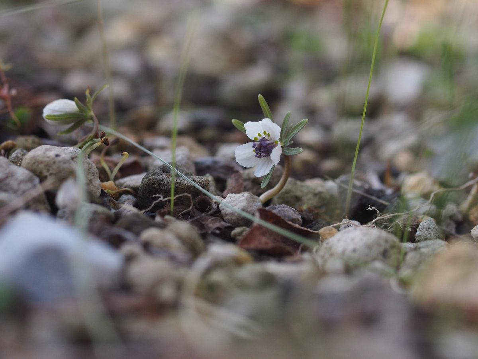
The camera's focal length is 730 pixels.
What's the straight distance from the green plant sprout located at (267,147) over to the small bud located at (62,112)?
Answer: 2.9in
how far is it the curved stem located at (280,182) to the blade of grass crossing flower located at (214,198)
Answer: 1.4in
Tell me the width of the small bud located at (62,112) in the real world.
Answer: 0.4in
Let's figure out how wide the green plant sprout located at (267,147) is.
Answer: 0.9in
